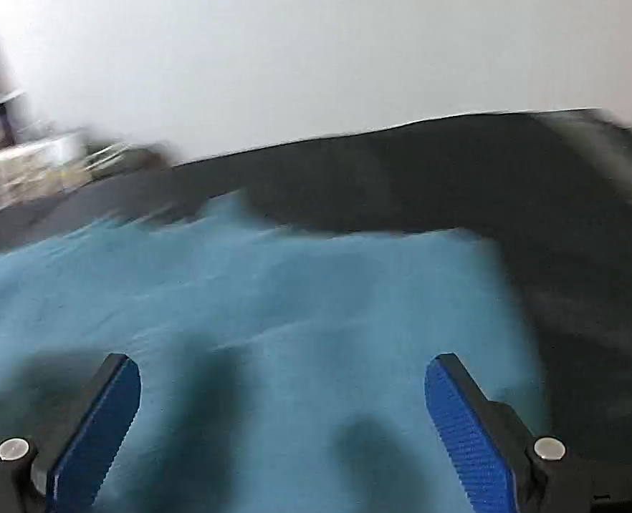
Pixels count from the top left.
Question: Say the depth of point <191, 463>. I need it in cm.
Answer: 16.6 cm

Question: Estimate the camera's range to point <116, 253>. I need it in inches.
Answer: 11.1 in

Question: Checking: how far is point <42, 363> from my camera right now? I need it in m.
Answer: 0.220 m

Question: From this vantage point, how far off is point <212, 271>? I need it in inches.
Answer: 10.4 in

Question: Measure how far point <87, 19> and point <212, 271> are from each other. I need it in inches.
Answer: 35.9 in

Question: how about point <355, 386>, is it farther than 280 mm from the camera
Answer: no

